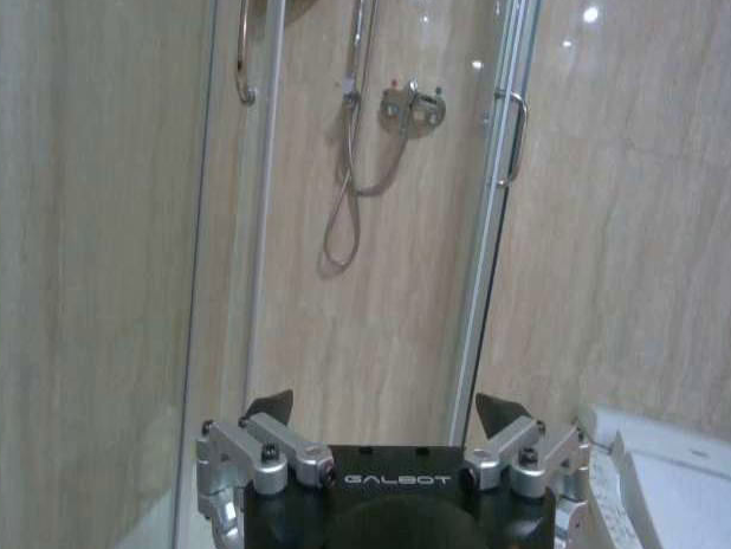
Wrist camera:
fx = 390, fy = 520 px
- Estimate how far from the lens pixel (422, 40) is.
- The depth is 1.28m.
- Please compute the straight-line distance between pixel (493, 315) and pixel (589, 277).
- I'd say 0.32m.
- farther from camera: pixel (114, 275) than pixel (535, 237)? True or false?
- false
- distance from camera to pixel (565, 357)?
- 1.29m from the camera.
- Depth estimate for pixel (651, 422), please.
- 1.16m from the camera.
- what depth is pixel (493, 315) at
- Around 1.31m.
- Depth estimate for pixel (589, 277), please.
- That's 1.26m.
